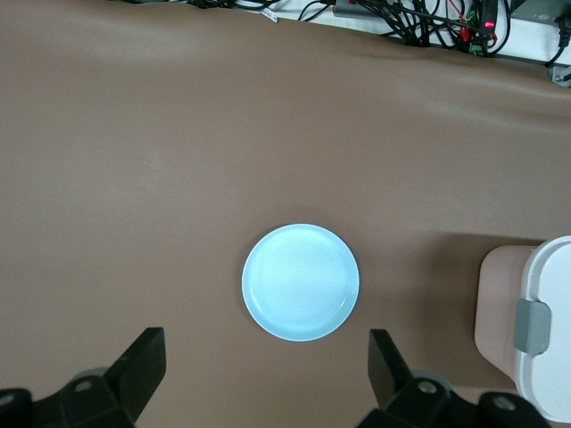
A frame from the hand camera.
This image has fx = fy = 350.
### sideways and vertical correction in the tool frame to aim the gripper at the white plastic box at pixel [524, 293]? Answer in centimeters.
31.1 centimeters to the right, 5.9 centimeters down

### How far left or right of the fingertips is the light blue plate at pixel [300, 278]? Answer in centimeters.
2.9 centimeters to the right

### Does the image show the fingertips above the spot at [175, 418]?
yes

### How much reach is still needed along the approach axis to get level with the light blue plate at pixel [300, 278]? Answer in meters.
0.392 meters

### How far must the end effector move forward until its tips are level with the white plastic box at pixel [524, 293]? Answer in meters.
0.269 meters

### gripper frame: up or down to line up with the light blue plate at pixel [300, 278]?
down

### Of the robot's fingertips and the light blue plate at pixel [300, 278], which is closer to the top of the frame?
the light blue plate at pixel [300, 278]

